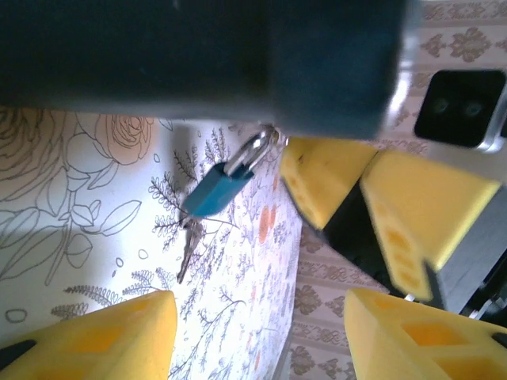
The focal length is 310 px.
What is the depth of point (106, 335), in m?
0.070
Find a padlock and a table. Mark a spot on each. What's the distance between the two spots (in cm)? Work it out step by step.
Padlock: pixel (215, 190), depth ≈ 12.4 cm
Table: pixel (95, 237), depth ≈ 9.2 cm
Difference across the image ≈ 3.5 cm
Depth difference = 12.4 − 9.2 = 3.2 cm
Total distance = √(difference across the image² + depth difference²) = √(3.5² + 3.2²) = 4.7 cm
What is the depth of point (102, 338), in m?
0.070
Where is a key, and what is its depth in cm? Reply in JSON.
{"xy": [187, 247], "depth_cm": 15.2}
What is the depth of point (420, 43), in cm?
63.2
